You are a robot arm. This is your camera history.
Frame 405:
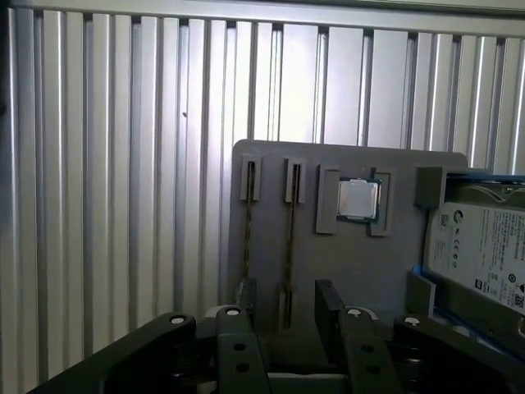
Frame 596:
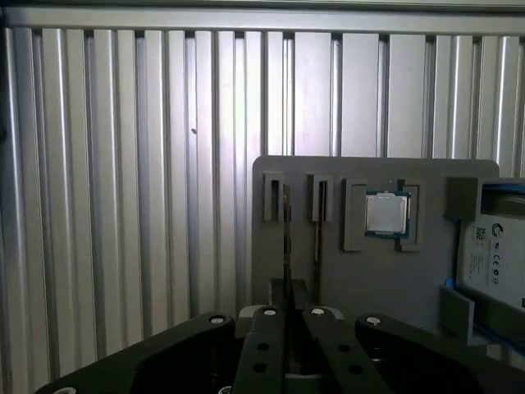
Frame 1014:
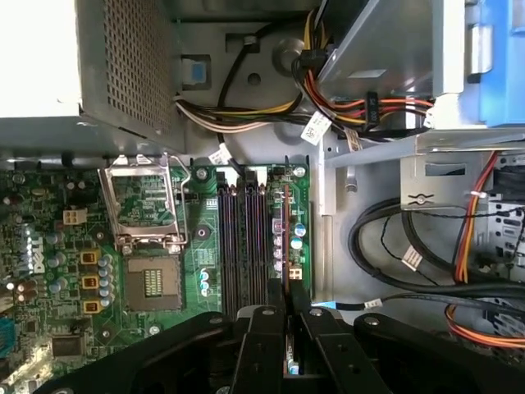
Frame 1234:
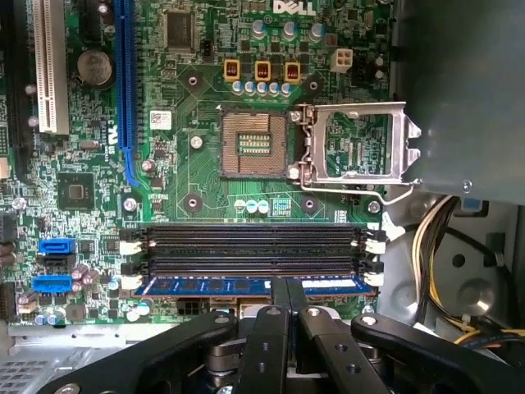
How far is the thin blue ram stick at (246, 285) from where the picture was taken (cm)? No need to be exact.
19

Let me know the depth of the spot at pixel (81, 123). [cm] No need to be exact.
20

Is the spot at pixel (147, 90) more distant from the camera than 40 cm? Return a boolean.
false

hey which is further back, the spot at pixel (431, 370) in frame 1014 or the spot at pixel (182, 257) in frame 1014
spot at pixel (182, 257) in frame 1014

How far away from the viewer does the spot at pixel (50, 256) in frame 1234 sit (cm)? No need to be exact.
20

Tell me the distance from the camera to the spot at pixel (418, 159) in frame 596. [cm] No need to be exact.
26

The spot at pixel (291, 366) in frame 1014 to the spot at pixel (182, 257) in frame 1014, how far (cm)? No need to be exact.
14

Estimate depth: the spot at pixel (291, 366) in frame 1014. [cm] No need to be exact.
13

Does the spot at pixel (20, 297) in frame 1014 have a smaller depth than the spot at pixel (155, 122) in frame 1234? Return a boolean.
false

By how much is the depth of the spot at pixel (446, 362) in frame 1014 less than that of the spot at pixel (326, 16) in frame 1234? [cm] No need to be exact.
12

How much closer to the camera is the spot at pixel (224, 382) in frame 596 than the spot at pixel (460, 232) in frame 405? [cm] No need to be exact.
13

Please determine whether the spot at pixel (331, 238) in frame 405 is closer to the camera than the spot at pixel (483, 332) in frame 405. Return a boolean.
false

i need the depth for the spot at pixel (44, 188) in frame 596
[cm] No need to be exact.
26

